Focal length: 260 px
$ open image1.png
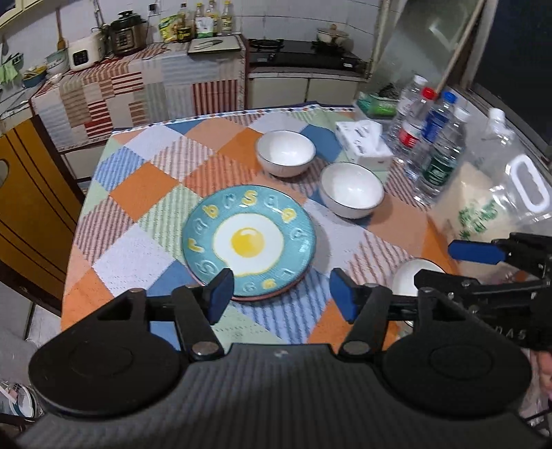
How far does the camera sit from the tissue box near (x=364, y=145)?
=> about 540 millimeters
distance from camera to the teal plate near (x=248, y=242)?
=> about 403 millimeters
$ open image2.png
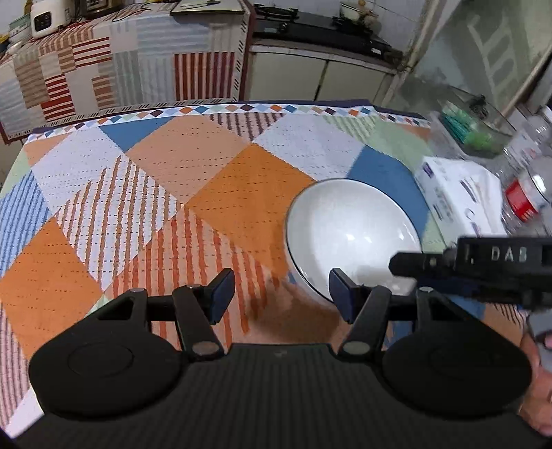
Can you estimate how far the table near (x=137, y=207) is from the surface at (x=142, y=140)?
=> about 110 millimeters
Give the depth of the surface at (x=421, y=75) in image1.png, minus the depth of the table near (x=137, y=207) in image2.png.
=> 603 millimeters
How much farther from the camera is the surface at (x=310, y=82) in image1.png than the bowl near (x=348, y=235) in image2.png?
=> 1161 millimeters
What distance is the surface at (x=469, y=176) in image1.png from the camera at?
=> about 358 millimeters
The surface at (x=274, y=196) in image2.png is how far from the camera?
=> about 279 millimeters
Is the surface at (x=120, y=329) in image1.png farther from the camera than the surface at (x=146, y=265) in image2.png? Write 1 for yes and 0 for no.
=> 0
